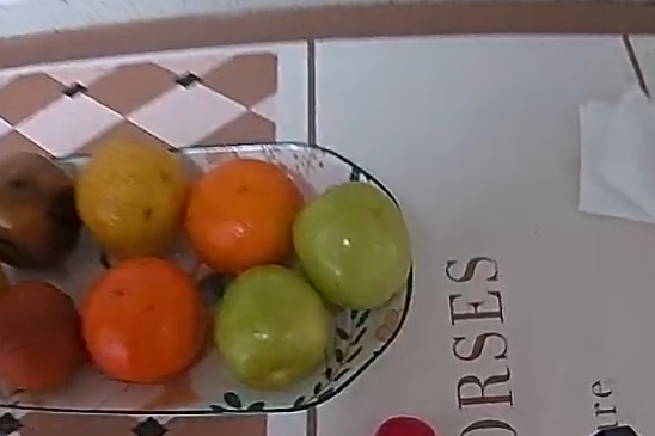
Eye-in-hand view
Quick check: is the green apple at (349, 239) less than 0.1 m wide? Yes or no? yes
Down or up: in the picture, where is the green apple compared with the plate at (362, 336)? up
